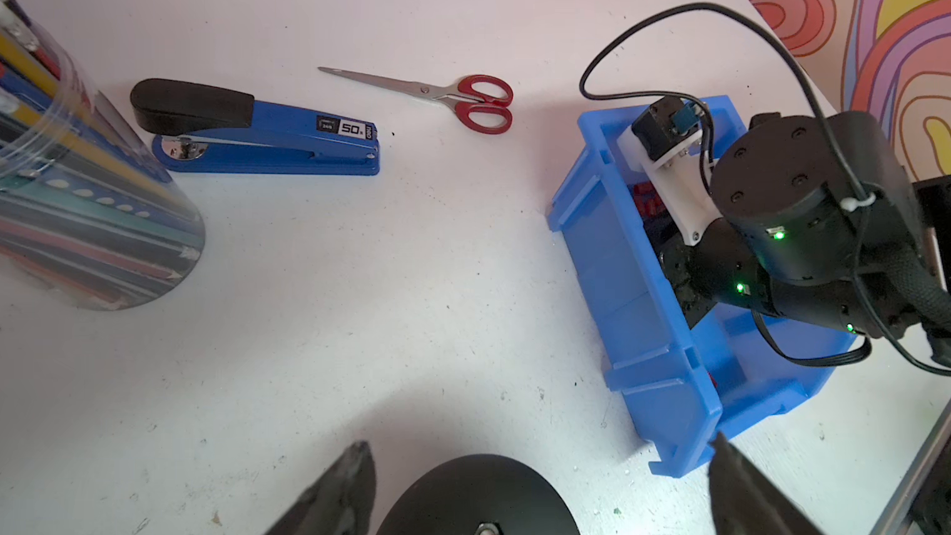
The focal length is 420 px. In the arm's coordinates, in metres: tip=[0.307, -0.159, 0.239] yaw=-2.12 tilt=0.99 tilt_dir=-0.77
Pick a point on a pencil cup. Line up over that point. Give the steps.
Pencil cup: at (61, 204)
Going straight down, the gripper lands at: (443, 465)
Error right in the image ≈ -0.185 m
Error up in the image ≈ 0.097 m
Image right, in the arm's axes = (cos(yaw), sin(yaw)) = (cos(-2.12), sin(-2.12)) = (-0.522, -0.853)
Image up, in the arm's axes = (-sin(yaw), cos(yaw)) = (0.853, -0.522)
Move = error right * image right + error up * image up = -0.185 * (-0.522, -0.853) + 0.097 * (0.853, -0.522) = (0.179, 0.107) m
New position = tip + move = (0.307, -0.159) + (0.179, 0.107) = (0.486, -0.052) m
Distance to move = sqrt(0.179^2 + 0.107^2) = 0.209 m
Lined up before the move (within 0.02 m)? 0.209 >= 0.02, so no
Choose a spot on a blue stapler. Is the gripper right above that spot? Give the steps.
Blue stapler: at (219, 131)
Going straight down, the gripper lands at: (443, 465)
Error right in the image ≈ -0.169 m
Error up in the image ≈ 0.191 m
Image right, in the arm's axes = (cos(yaw), sin(yaw)) = (cos(-2.12), sin(-2.12)) = (-0.522, -0.853)
Image up, in the arm's axes = (-sin(yaw), cos(yaw)) = (0.853, -0.522)
Move = error right * image right + error up * image up = -0.169 * (-0.522, -0.853) + 0.191 * (0.853, -0.522) = (0.251, 0.044) m
New position = tip + move = (0.307, -0.159) + (0.251, 0.044) = (0.558, -0.115) m
Distance to move = sqrt(0.251^2 + 0.044^2) = 0.255 m
Lined up (within 0.02 m)? 0.255 >= 0.02, so no
